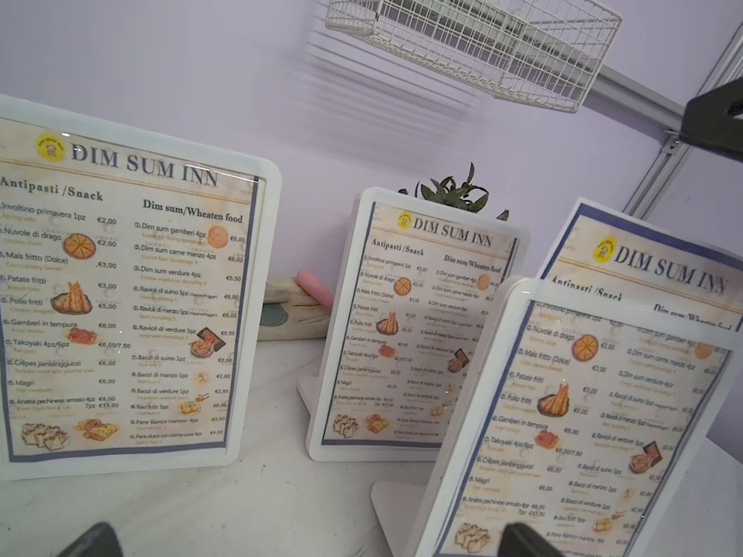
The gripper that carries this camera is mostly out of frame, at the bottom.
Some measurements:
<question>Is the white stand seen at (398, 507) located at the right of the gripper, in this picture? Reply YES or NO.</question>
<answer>YES</answer>
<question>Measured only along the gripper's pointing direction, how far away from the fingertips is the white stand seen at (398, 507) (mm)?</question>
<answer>165 millimeters</answer>
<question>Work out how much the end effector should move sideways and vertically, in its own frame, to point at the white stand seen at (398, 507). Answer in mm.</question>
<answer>71 millimeters to the right, 187 millimeters down</answer>
